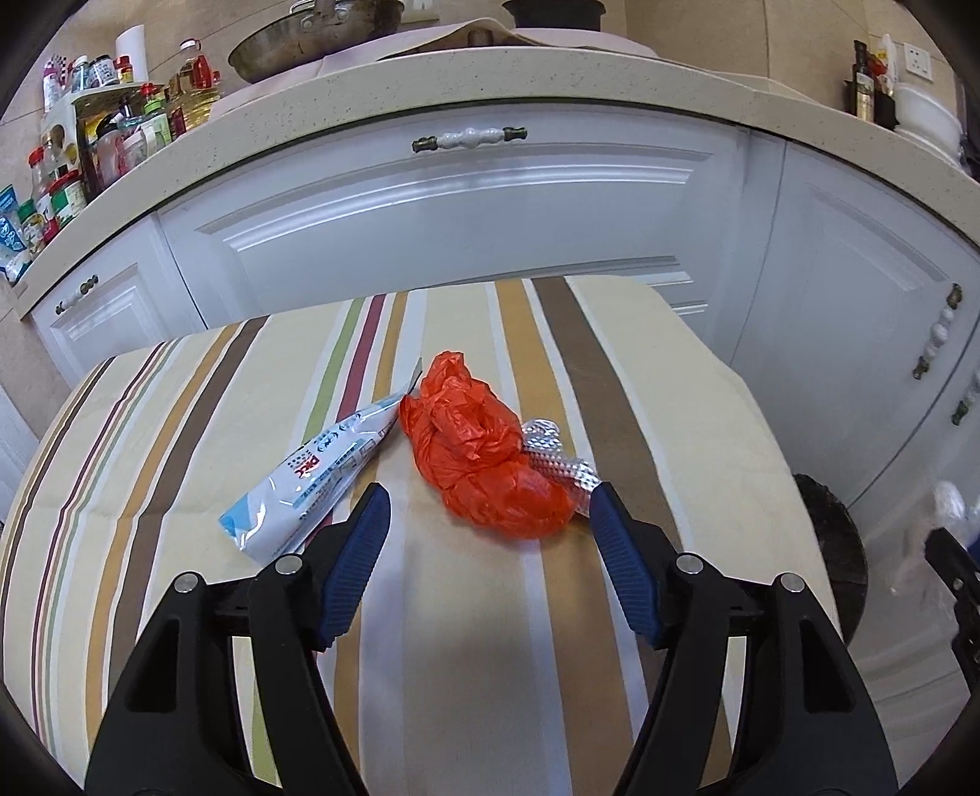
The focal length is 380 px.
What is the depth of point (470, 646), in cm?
12.1
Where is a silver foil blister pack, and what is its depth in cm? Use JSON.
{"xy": [561, 466], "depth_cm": 14.0}
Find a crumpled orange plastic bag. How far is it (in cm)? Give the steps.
Pixel: (484, 457)
Opposite edges: (417, 388), (549, 537)
Size in pixels = √((549 - 417)² + (537 - 388)²) = 199 px
Real size ≈ 7.7 cm
Depth = focal length × real size / size in pixels = 380 × 7.7 / 199 = 14.7 cm
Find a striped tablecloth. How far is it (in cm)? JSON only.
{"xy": [184, 429], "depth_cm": 21.9}
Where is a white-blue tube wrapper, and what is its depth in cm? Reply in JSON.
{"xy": [313, 475], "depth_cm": 15.4}
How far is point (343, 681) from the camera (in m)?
0.11
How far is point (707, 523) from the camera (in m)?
0.14
